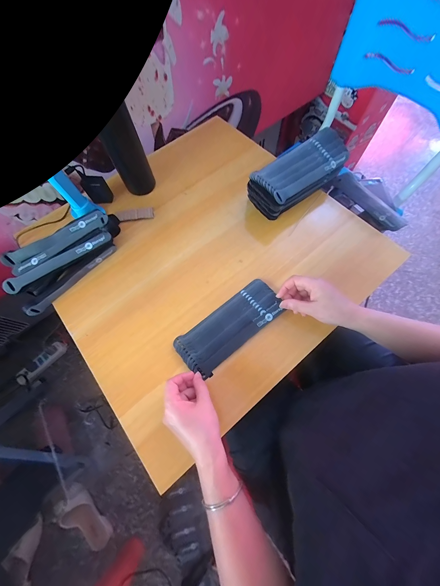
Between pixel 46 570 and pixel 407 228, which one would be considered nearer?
pixel 46 570

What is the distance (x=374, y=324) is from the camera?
0.327m

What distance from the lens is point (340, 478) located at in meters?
0.169

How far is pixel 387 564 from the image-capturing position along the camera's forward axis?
0.409ft

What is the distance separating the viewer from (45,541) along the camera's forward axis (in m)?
0.667

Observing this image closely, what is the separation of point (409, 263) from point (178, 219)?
120.7 cm

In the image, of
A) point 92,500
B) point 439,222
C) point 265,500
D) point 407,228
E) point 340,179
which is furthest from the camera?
point 439,222

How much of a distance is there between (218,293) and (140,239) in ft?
0.740

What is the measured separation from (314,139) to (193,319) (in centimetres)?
45.5

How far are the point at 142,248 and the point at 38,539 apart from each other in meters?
0.987

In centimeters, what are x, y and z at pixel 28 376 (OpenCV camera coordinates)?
(-74.0, 32.3, 83.3)

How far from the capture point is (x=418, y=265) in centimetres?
110.0

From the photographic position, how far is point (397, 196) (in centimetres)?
60.7

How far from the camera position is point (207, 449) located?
27.1cm

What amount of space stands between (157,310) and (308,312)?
269mm

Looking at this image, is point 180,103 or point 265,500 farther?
point 180,103

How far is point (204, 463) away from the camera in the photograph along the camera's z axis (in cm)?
26.8

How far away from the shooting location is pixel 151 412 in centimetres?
35.1

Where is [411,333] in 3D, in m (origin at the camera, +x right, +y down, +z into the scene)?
(0.281, 0.060, 0.317)

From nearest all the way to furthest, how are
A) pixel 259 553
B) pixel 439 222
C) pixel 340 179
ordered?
pixel 259 553 < pixel 340 179 < pixel 439 222

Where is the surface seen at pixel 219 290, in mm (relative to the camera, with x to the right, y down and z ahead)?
(-1, -5, 413)

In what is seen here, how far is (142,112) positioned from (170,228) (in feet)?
1.193

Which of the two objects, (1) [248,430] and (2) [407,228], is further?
(2) [407,228]
